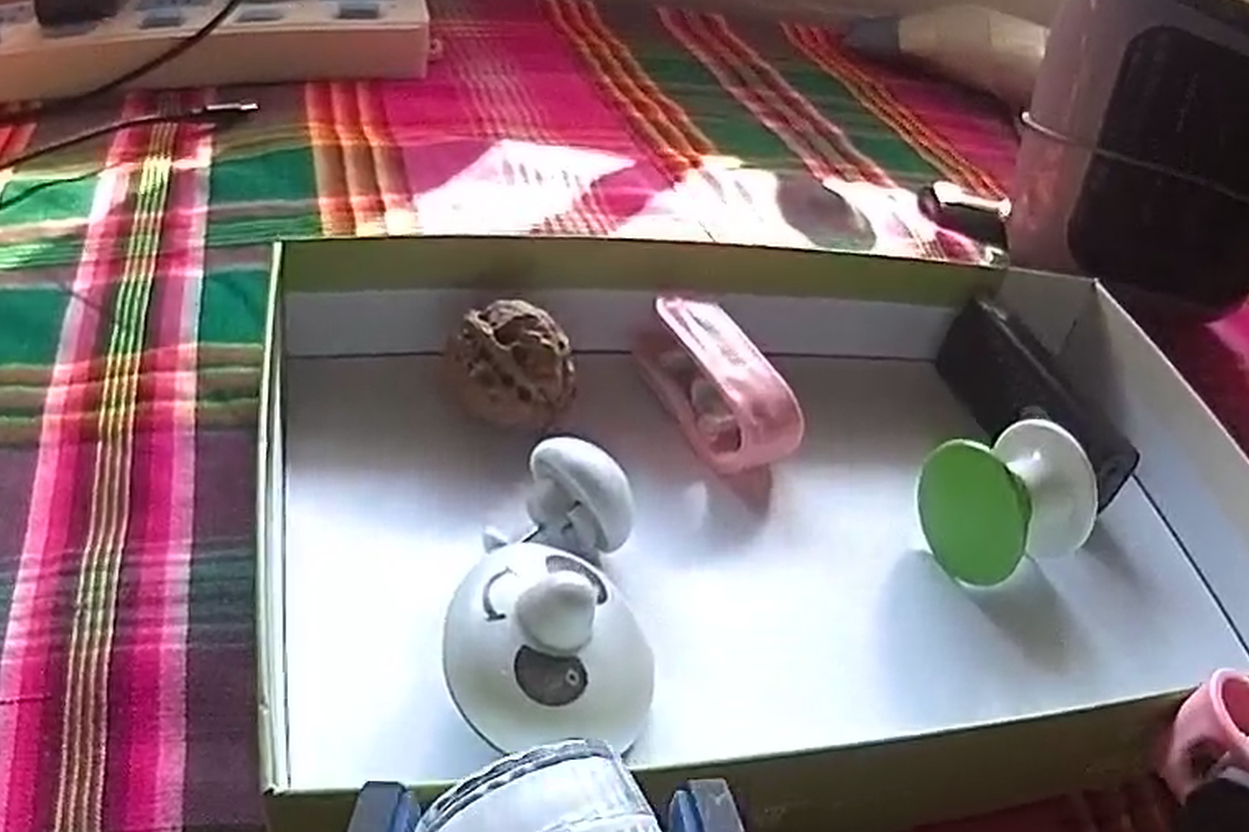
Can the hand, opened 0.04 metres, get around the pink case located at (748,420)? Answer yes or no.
Yes
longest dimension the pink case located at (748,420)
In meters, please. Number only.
0.047
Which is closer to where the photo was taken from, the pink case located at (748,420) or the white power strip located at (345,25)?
pink case
